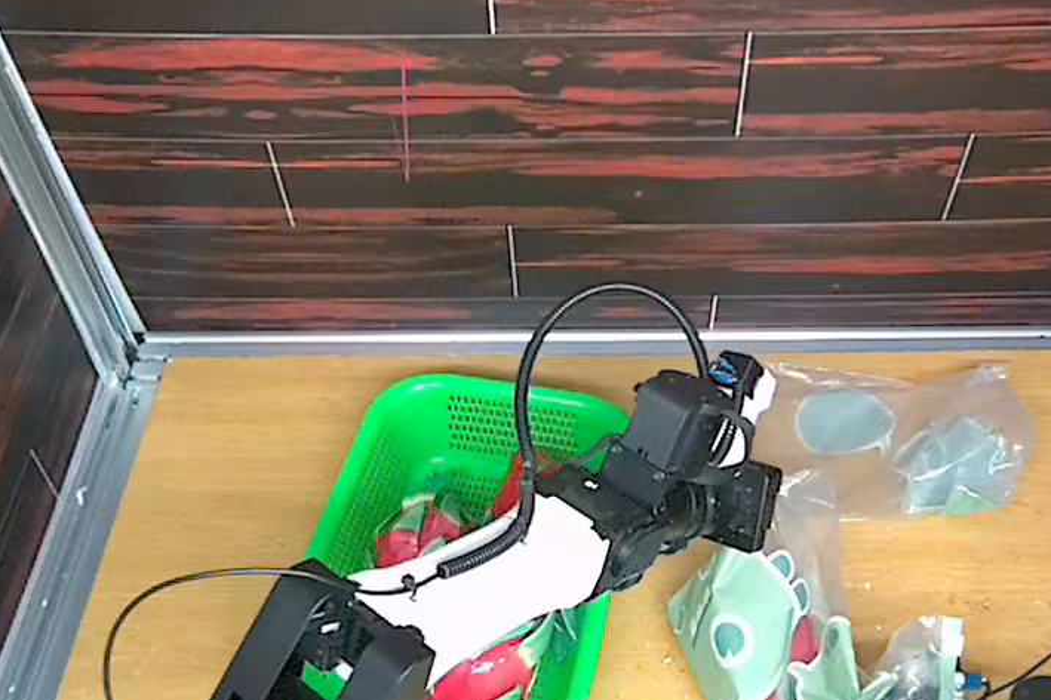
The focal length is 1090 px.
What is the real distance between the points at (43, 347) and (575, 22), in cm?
63.1
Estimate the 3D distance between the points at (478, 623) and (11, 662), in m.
0.665
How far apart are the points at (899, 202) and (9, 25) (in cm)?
84.6
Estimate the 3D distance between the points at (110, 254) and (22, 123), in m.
0.182
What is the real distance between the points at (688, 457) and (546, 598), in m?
0.144
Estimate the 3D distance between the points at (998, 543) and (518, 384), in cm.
53.4
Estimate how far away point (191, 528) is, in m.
1.092
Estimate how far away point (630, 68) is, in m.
0.981
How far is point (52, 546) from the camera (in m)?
1.117
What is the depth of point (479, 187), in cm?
107.8
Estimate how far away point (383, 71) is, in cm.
98.7
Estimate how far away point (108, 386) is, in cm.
126.4
